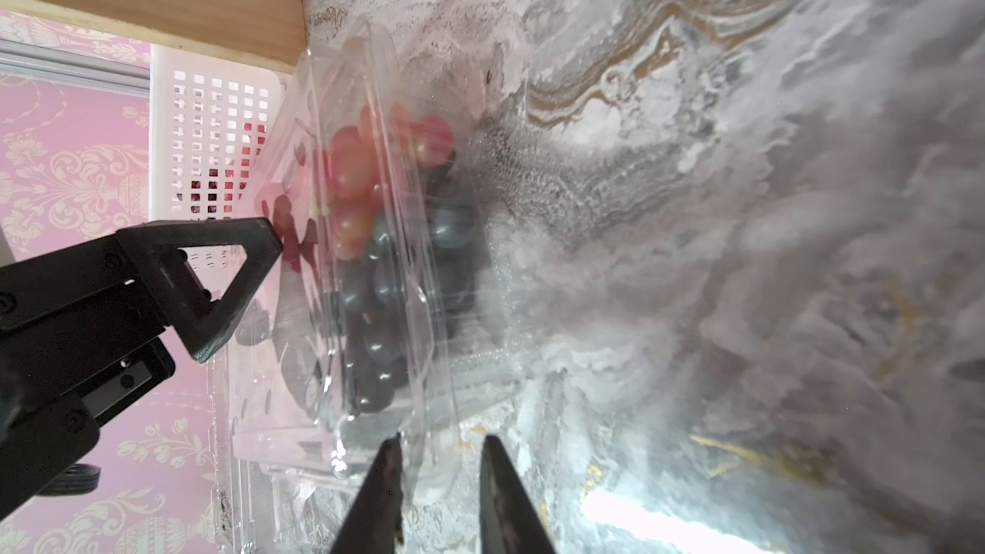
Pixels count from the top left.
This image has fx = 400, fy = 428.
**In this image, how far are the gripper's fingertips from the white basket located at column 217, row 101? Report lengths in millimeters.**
Close to 351mm.

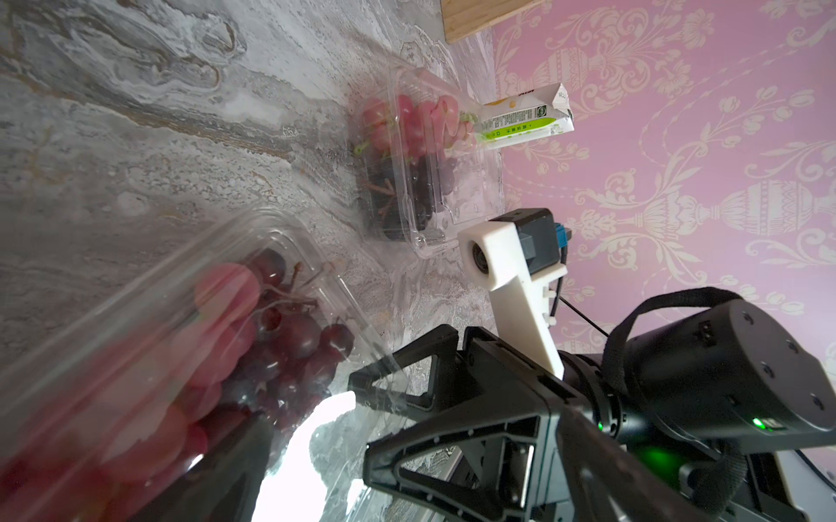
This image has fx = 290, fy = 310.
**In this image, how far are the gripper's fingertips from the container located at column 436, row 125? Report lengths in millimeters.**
Close to 209mm.

